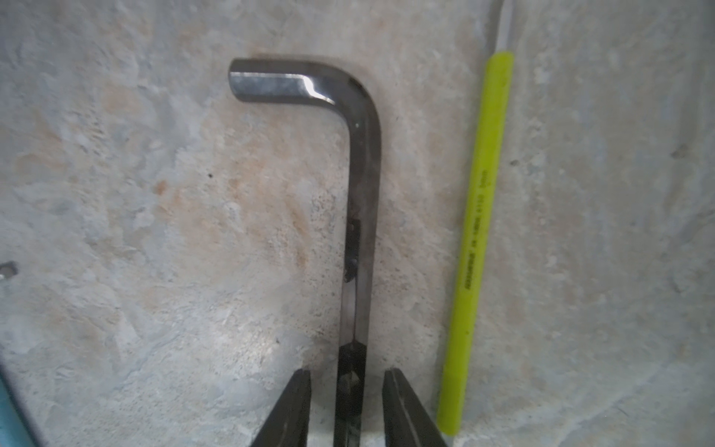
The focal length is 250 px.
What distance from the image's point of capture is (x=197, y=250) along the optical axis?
9.3cm

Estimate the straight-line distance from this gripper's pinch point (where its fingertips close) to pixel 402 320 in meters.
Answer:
0.03

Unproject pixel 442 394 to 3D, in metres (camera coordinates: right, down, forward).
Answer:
(0.036, 0.056, 0.094)

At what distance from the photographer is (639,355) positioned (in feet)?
0.32

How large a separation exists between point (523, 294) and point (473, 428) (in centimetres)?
5.5

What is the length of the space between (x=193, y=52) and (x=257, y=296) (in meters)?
0.08

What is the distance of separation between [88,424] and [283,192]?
12.2cm

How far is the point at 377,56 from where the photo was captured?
84 mm

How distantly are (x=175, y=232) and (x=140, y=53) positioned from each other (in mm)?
57

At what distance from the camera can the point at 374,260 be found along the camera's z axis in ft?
0.28

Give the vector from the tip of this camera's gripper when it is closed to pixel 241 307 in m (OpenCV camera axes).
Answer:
(-0.041, -0.025, 0.001)

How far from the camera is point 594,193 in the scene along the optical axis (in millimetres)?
89

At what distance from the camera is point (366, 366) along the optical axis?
0.10 metres

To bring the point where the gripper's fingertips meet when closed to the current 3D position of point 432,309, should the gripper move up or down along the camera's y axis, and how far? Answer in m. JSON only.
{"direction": "up", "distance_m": 0.024}

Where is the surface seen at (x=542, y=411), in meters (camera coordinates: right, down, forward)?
(0.078, 0.065, 0.100)

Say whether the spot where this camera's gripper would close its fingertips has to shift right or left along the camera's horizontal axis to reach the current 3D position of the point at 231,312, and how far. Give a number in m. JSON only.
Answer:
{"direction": "left", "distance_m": 0.045}

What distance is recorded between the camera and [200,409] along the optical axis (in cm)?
10.1

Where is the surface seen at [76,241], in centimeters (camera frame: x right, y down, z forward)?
(-10.1, 0.2, 9.3)

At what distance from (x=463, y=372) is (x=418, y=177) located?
68mm

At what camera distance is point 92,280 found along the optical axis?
0.10 meters

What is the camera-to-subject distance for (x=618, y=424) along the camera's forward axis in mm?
100

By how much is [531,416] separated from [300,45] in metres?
0.16
